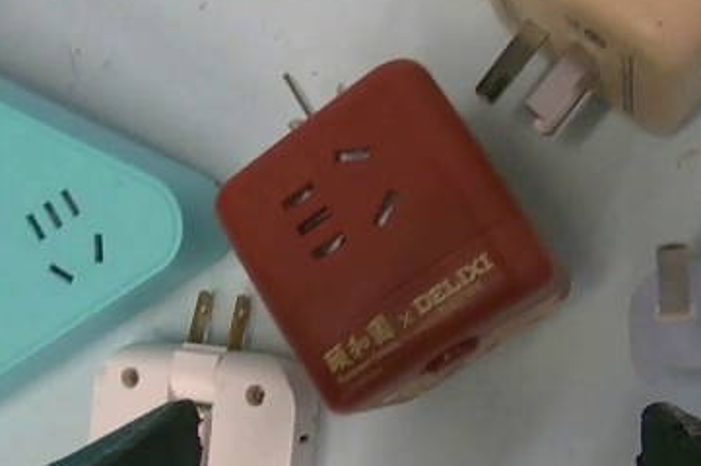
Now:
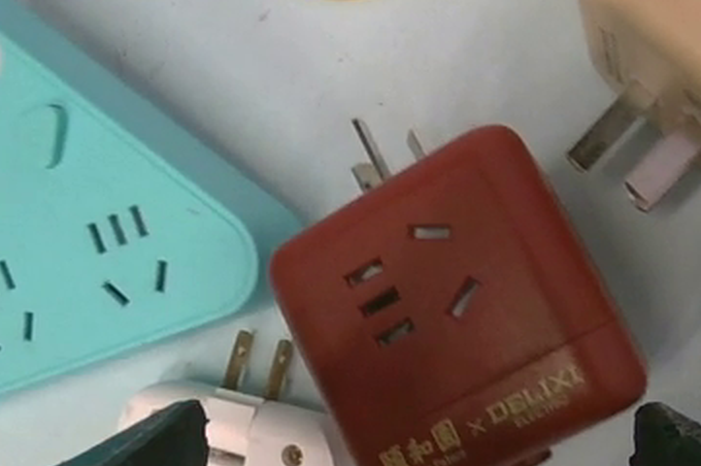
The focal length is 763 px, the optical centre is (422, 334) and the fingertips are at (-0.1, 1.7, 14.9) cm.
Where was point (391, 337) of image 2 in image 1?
[326, 250]
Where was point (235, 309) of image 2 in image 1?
[170, 261]
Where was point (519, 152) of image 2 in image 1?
[425, 80]
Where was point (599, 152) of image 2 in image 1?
[503, 85]
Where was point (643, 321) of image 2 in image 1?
[562, 236]
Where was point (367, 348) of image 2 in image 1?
[306, 262]
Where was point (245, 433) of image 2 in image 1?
[211, 380]
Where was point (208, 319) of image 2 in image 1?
[149, 276]
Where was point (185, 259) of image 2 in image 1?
[117, 227]
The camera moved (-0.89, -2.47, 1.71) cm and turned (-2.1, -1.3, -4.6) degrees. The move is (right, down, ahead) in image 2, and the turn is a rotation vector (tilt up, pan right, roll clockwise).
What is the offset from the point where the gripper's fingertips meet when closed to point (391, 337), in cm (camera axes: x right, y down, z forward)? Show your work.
In image 1: (326, 250)
Lens distortion: small
With the camera's turn undone = (326, 250) rotated by (2.1, 1.3, 4.6) degrees = (351, 215)
Disparity in y = 215 − 337 = -122 px
Pixels from centre = 215 − 334 = -119 px
Depth = (focal length × move down − pixels from centre × move ahead) ÷ disparity = (763 × (-2.47) − (-119) × 1.71) ÷ (-122) = (-1884.61 − (-203.49)) ÷ (-122) = -1681.12 ÷ (-122) = 13.8 cm
Right of the camera = (x − centre x) × depth ÷ focal length = (391 − 422) × 13.8 ÷ 763 = -0.6 cm
Down from the camera = (y − centre y) × depth ÷ focal length = (337 − 334) × 13.8 ÷ 763 = 0.1 cm
From the fingertips = (right, down, depth) − fingertips = (-0.6, 0.1, 13.8) − (-0.1, 1.7, 14.9) = (-0.5, -1.6, -1.1) cm
Between the fingers? no
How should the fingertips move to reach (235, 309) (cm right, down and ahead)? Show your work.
In image 1: (170, 261)
Lens distortion: small
With the camera's turn undone = (170, 261) rotated by (2.1, 1.3, 4.6) degrees = (196, 214)
Disparity in y = 214 − 309 = -95 px
Pixels from centre = 214 − 334 = -120 px
Depth = (focal length × move down − pixels from centre × move ahead) ÷ disparity = (763 × (-2.47) − (-120) × 1.71) ÷ (-95) = (-1884.61 − (-205.2)) ÷ (-95) = -1679.41 ÷ (-95) = 17.7 cm
Right of the camera = (x − centre x) × depth ÷ focal length = (235 − 422) × 17.7 ÷ 763 = -4.3 cm
Down from the camera = (y − centre y) × depth ÷ focal length = (309 − 334) × 17.7 ÷ 763 = -0.6 cm
From the fingertips = (right, down, depth) − fingertips = (-4.3, -0.6, 17.7) − (-0.1, 1.7, 14.9) = (-4.2, -2.3, 2.8) cm
Between the fingers? no
